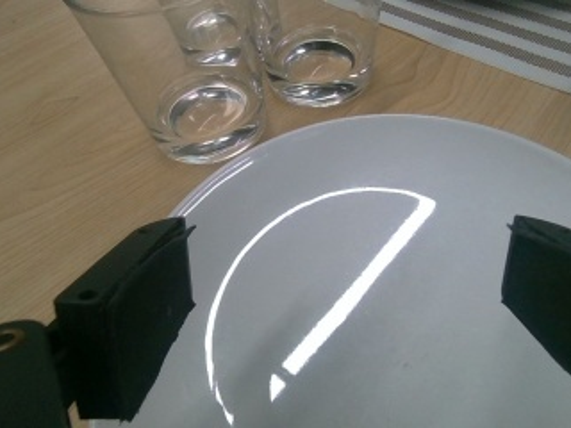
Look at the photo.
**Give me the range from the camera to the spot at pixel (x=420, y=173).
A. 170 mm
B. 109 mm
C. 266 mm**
A.

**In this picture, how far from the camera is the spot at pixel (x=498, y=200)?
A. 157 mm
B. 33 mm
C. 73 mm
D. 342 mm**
A.

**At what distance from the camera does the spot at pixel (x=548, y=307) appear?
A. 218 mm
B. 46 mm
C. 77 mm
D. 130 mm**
C.

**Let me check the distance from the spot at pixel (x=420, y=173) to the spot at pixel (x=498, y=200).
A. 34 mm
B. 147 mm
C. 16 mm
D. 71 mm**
A.

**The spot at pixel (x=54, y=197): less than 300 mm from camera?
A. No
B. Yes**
B.

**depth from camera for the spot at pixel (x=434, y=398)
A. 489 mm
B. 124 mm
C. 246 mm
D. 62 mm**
B.

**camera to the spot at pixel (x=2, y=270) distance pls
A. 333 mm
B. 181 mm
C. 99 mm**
B.

